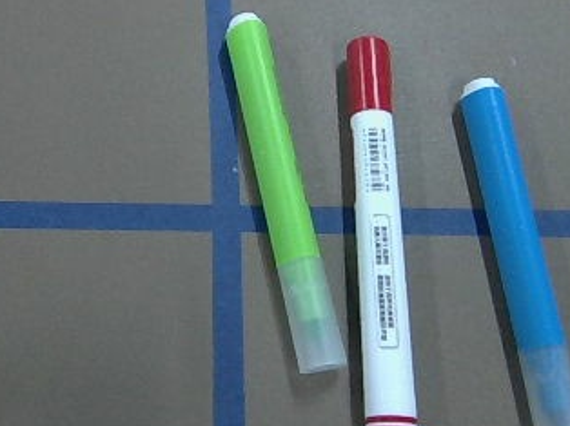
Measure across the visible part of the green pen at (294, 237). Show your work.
Physical span ≈ 13.1 cm
Opposite edges: (243, 12), (324, 370)
Apparent span = √((324 - 243)² + (370 - 12)²) = 367 px
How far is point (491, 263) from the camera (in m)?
0.29
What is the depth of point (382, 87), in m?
0.30
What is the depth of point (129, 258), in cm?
28.6
